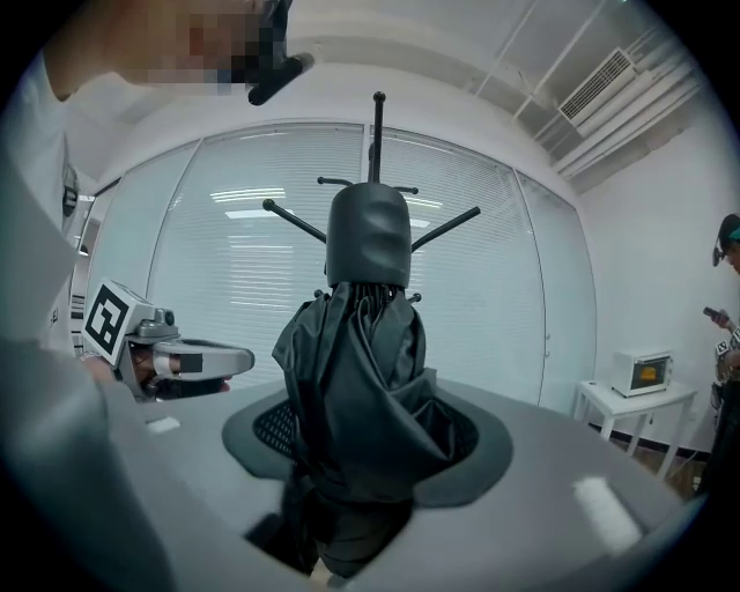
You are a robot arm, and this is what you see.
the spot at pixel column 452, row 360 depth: 26.9 in
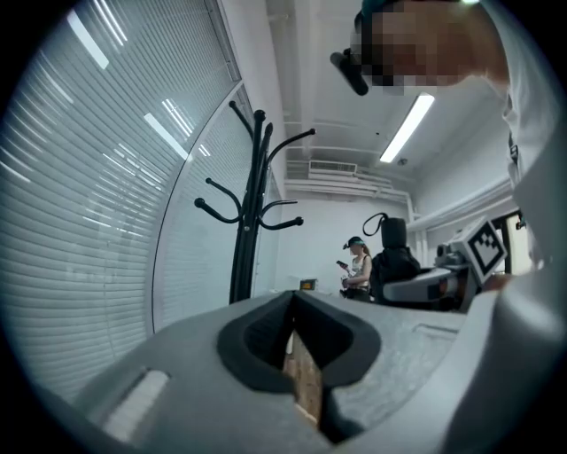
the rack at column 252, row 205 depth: 13.1 in
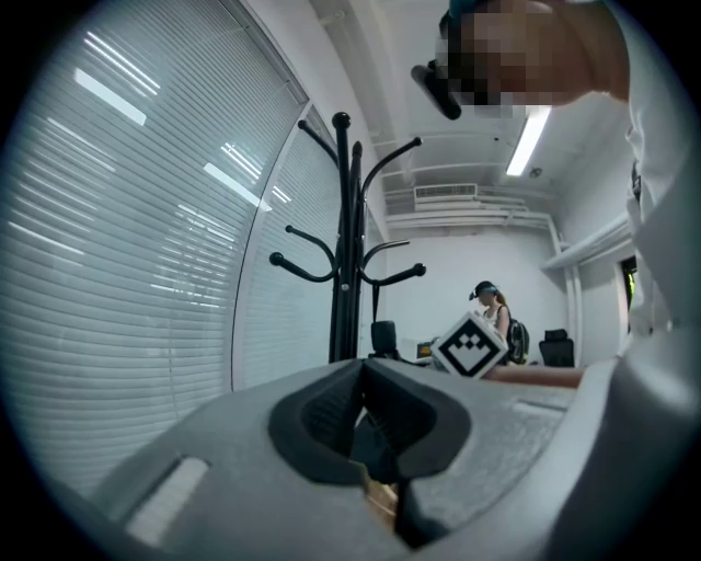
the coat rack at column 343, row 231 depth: 10.9 in
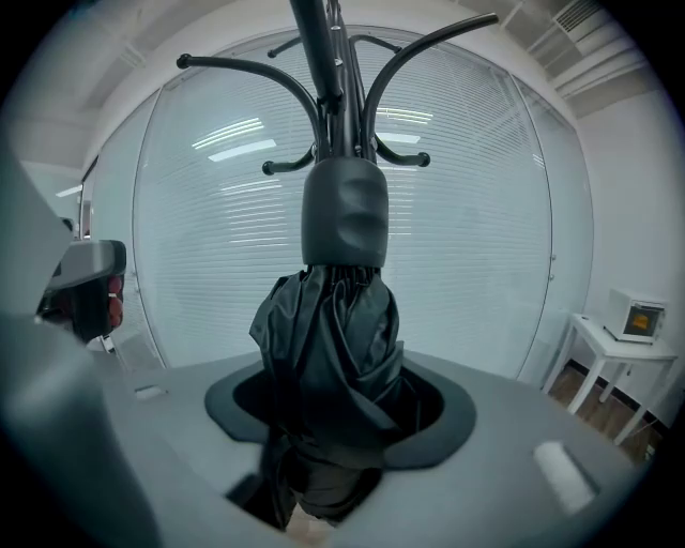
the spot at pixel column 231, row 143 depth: 17.5 in
